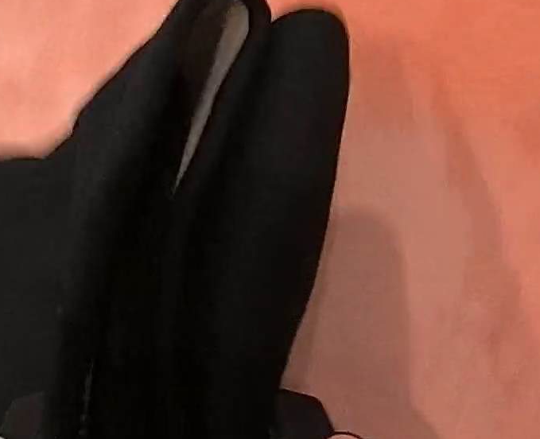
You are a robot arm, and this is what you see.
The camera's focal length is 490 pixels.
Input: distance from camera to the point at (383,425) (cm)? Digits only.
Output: 16.4
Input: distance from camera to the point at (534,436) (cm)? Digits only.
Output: 13.9
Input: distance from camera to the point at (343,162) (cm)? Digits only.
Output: 21.0
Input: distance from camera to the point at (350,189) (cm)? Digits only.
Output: 20.3
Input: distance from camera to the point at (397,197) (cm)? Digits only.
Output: 19.3
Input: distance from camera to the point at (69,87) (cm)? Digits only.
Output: 32.6
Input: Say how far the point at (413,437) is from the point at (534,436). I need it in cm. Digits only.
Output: 4.5
